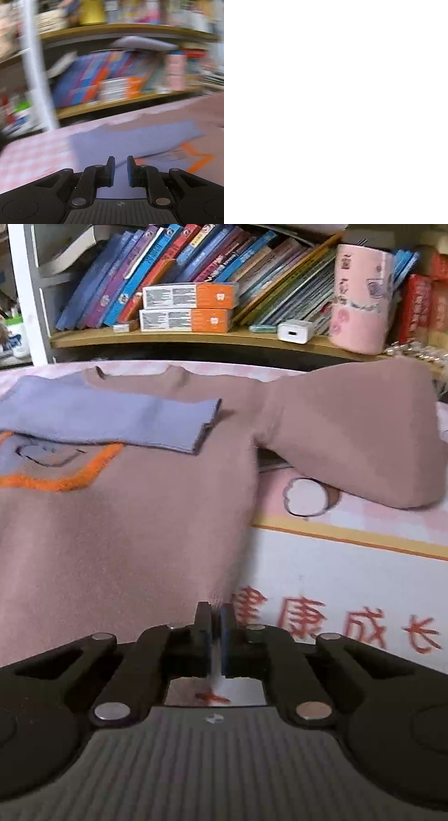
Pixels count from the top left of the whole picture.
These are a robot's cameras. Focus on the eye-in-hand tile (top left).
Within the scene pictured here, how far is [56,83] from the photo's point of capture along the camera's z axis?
521 mm

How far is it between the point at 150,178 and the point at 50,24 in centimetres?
50.9

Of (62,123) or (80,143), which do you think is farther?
(62,123)

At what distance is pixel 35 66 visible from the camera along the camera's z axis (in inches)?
15.56

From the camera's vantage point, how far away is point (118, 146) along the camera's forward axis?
319 mm

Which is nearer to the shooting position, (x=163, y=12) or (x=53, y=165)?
(x=53, y=165)

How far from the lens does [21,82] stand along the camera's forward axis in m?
0.623

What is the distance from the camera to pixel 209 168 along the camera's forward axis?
0.195 meters

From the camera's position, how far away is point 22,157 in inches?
13.24

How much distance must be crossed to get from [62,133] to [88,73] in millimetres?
252

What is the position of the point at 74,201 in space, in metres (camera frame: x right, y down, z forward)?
(-0.019, 0.041, 0.056)

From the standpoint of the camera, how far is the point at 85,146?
0.344 meters

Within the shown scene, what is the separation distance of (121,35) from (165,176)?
0.604 m

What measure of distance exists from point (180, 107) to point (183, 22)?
1.255 feet

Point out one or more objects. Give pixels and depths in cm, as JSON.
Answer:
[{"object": "sweater", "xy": [113, 138], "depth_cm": 35.7}]

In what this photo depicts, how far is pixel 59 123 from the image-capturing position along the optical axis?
0.501 metres

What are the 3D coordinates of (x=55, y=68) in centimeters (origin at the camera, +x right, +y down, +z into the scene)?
(-19.6, -15.3, 45.7)

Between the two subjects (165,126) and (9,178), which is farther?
(165,126)
